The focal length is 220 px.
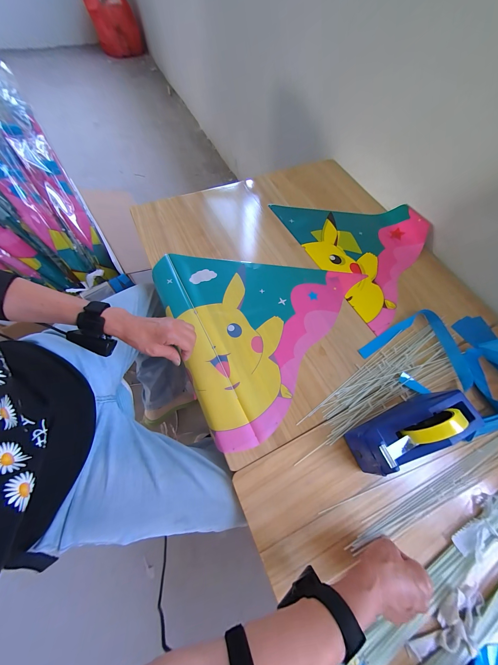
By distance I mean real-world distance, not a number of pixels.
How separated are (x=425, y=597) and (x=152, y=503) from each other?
15.63 inches

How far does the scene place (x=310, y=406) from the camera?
45.0 centimetres

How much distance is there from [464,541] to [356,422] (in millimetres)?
234

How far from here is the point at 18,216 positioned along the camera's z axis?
24.56 inches

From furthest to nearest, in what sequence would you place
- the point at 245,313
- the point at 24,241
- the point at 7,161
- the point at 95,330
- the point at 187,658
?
the point at 24,241 → the point at 7,161 → the point at 245,313 → the point at 95,330 → the point at 187,658

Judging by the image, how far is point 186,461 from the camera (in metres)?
0.414

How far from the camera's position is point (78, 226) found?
0.716 m

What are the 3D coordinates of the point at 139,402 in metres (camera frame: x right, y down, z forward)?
(-0.485, 0.312, 0.956)

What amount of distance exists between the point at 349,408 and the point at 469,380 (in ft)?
0.904

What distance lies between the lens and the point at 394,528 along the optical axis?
369 millimetres

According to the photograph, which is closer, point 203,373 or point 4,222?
point 203,373

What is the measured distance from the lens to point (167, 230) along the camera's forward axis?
0.626 metres

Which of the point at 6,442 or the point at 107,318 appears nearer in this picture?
the point at 6,442

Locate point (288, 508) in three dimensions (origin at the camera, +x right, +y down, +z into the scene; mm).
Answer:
(69, 305, 372)

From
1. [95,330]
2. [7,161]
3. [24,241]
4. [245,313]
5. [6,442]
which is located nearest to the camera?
[6,442]

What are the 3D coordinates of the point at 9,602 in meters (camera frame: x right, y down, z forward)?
(-0.660, 0.743, 0.593)

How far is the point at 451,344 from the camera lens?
51.1 centimetres

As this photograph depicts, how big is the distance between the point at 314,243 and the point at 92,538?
80.4cm

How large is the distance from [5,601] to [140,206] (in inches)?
46.34

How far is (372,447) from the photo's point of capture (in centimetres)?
35.2

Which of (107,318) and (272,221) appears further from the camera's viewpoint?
(272,221)

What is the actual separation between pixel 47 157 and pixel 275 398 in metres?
0.923

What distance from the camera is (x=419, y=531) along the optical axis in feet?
1.210
